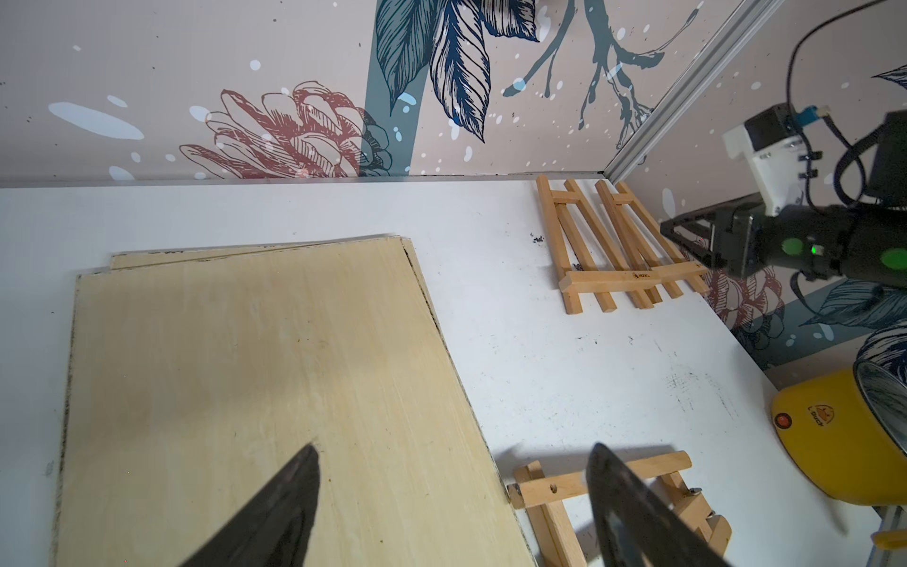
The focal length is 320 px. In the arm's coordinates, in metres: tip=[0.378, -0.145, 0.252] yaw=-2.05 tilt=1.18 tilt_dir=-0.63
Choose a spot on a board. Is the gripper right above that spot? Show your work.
Board: at (245, 392)
Spot straight below the gripper: (360, 516)
Error right in the image ≈ -0.109 m
Error up in the image ≈ 0.077 m
Image right, in the arm's axes = (cos(yaw), sin(yaw)) = (cos(-2.05), sin(-2.05)) = (-0.461, -0.887)
Image up, in the arm's axes = (-sin(yaw), cos(yaw)) = (0.887, -0.461)
Move = error right * image right + error up * image up = -0.109 * (-0.461, -0.887) + 0.077 * (0.887, -0.461) = (0.119, 0.061) m
Goal = tip + move = (0.378, -0.145) + (0.119, 0.061) = (0.497, -0.084) m
Length of the move = sqrt(0.119^2 + 0.061^2) = 0.134 m
Lined up (within 0.02 m)? 0.134 >= 0.02, so no
